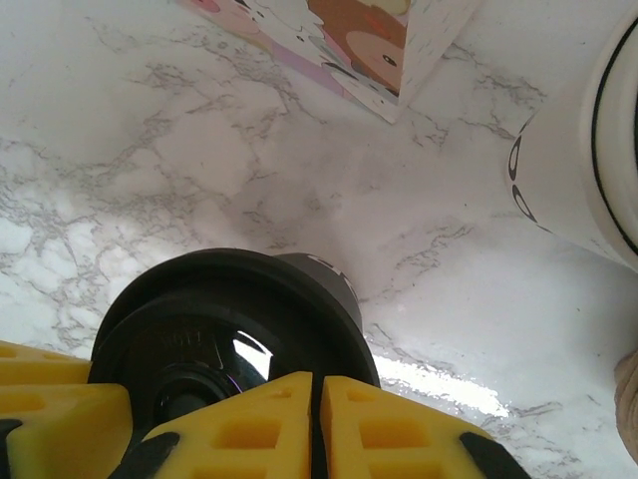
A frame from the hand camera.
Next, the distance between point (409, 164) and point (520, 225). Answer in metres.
0.06 m
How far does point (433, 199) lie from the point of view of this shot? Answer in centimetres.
20 cm
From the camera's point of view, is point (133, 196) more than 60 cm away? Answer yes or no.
No
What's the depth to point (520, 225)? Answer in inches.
8 in
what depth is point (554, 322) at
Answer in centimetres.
20 cm
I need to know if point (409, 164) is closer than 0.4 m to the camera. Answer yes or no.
Yes
